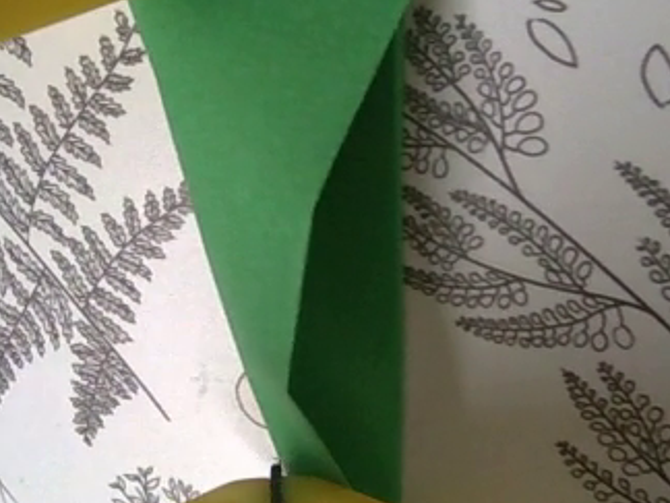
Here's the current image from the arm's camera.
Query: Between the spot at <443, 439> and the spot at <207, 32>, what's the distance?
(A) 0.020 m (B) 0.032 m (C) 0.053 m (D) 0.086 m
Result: C
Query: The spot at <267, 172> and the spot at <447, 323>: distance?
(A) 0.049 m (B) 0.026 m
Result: B
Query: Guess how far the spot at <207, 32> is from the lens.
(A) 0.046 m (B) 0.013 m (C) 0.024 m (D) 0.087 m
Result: D
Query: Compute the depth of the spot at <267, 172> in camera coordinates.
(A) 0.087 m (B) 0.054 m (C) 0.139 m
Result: A
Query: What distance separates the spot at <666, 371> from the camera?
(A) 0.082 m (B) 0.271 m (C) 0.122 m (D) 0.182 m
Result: A
